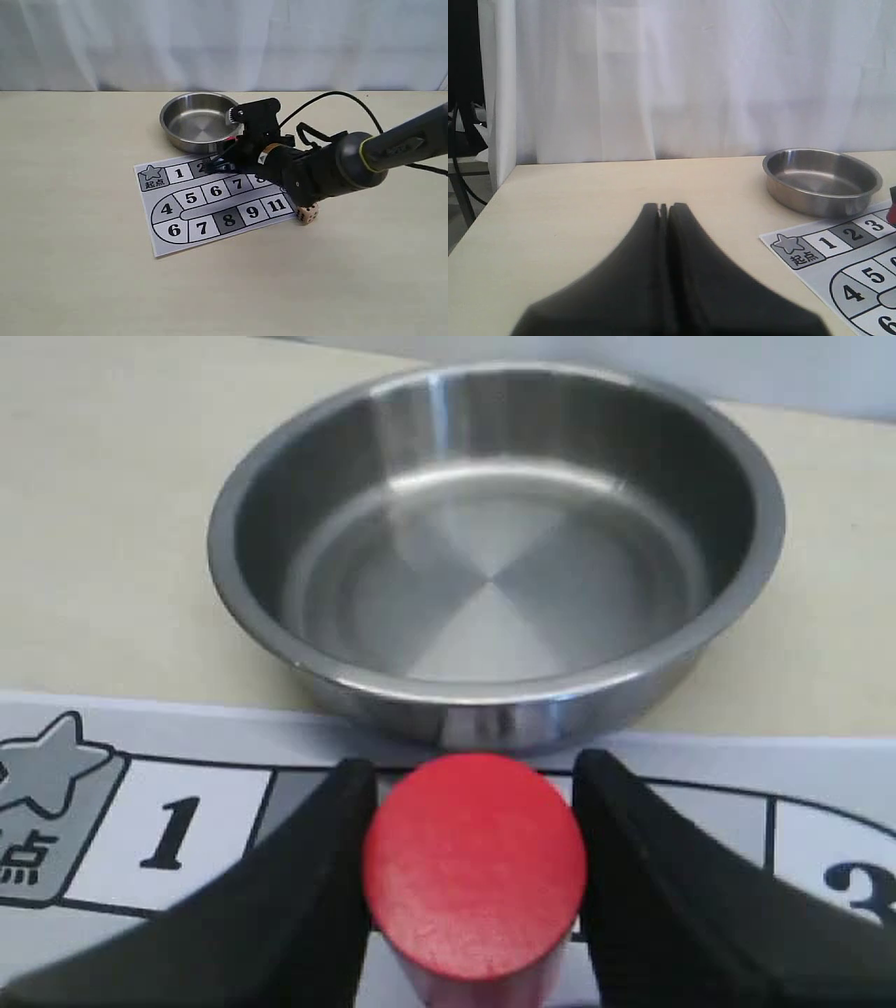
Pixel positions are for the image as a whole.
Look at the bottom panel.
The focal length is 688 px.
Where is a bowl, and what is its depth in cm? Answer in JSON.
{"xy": [490, 546], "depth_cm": 27.2}
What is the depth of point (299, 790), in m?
0.203
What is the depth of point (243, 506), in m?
0.234
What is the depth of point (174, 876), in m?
0.188
